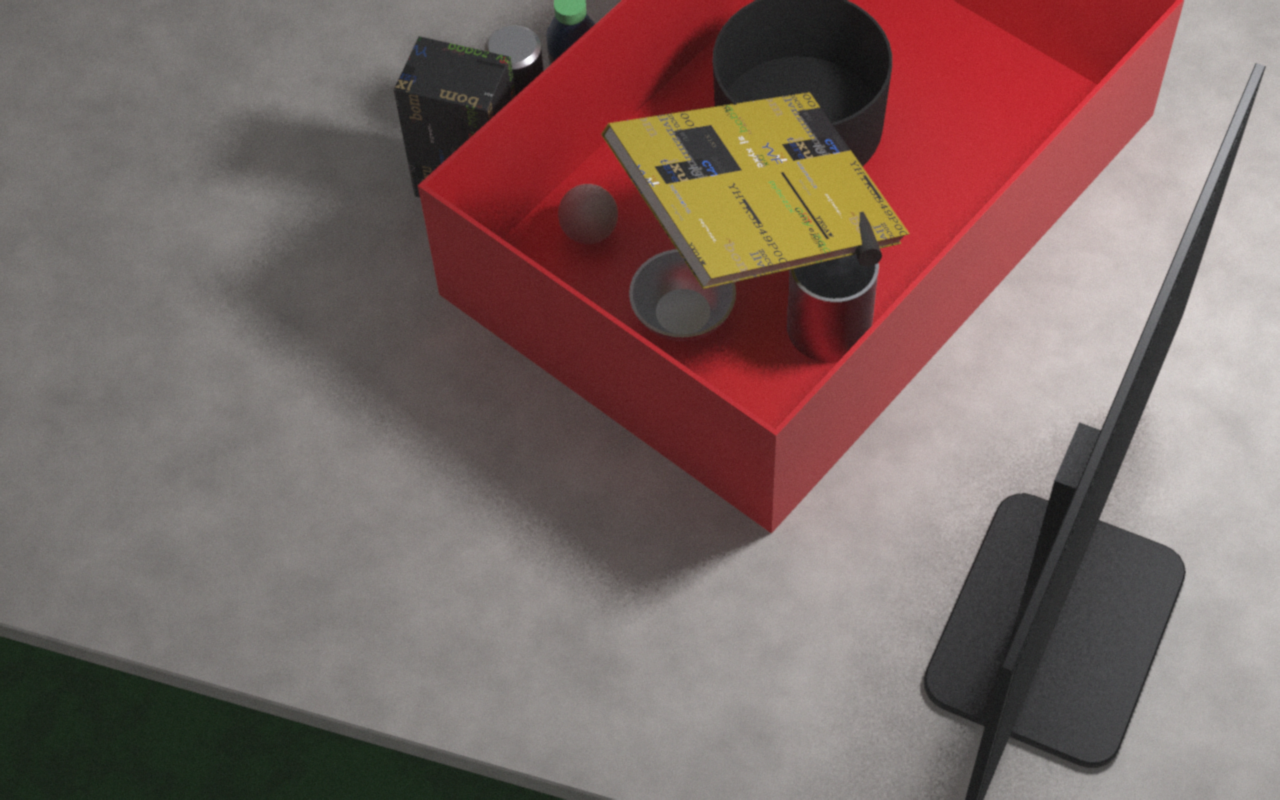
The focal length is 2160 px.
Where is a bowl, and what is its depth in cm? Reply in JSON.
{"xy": [678, 299], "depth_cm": 202.0}
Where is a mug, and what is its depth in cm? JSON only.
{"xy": [829, 318], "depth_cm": 192.2}
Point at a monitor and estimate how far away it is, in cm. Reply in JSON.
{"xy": [1108, 582], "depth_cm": 185.2}
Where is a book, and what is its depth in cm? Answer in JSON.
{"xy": [752, 187], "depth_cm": 187.4}
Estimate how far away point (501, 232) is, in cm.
205.9
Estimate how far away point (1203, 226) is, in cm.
156.3
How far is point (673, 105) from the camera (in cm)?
214.6
